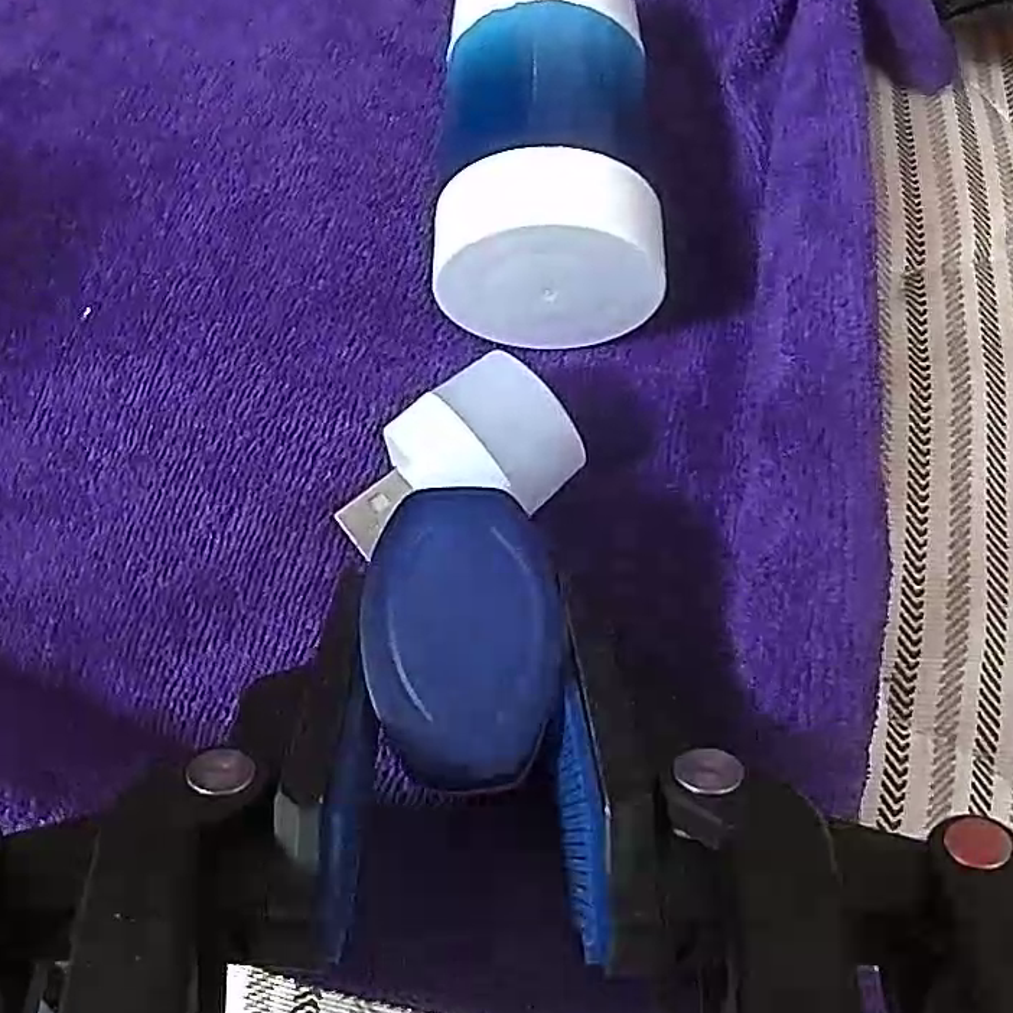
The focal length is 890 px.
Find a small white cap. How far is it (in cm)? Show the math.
Pixel: (547, 238)
Opposite edges: (435, 247), (663, 247)
Apparent span = 663 − 435 = 228 px
Physical span ≈ 3.3 cm
Depth = focal length × physical span ÷ apparent span = 890 × 3.3 ÷ 228 = 12.9 cm
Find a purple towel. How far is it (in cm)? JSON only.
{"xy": [2, 466], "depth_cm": 14.8}
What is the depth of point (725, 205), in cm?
15.9
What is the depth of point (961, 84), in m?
0.18
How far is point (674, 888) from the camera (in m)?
0.07
